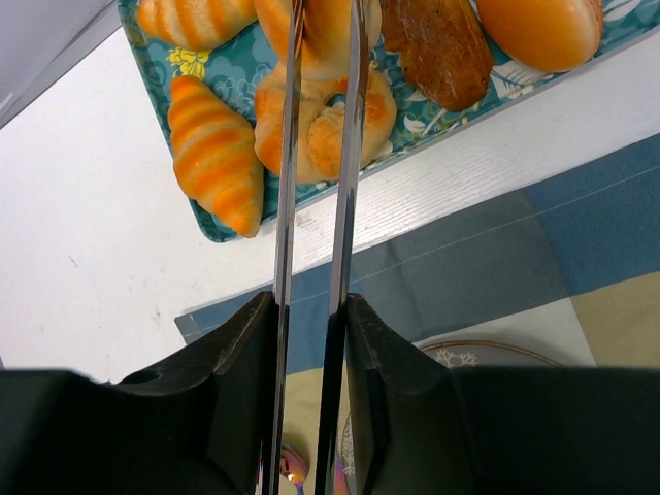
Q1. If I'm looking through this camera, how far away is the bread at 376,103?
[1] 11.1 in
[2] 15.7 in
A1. [1]

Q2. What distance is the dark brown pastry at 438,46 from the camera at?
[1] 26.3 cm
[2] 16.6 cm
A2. [1]

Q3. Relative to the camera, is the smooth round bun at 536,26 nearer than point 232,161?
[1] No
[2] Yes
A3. [2]

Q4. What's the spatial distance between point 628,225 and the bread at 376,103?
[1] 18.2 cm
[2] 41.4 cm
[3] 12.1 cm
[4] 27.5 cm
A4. [1]

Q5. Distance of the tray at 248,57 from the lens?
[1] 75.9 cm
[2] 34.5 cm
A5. [2]

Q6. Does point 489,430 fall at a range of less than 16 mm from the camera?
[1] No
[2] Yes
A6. [1]

